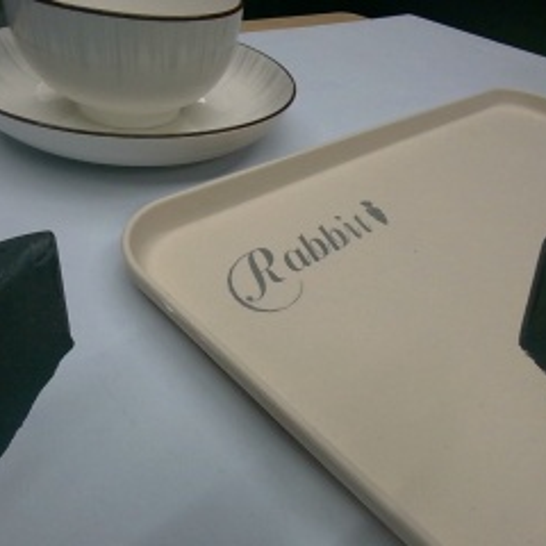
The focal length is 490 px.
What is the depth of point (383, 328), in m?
0.17
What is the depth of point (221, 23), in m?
0.22
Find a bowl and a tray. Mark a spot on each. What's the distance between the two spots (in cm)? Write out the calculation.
Bowl: at (123, 58), depth: about 20.9 cm
Tray: at (458, 285), depth: about 19.9 cm
Gap across the image: about 16.9 cm
Depth gap = 20.9 - 19.9 = 1.0 cm
Total distance = sqrt(gap across the image^2 + depth gap^2) = sqrt(16.9^2 + 1.0^2) = 16.9 cm
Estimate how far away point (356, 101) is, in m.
0.36
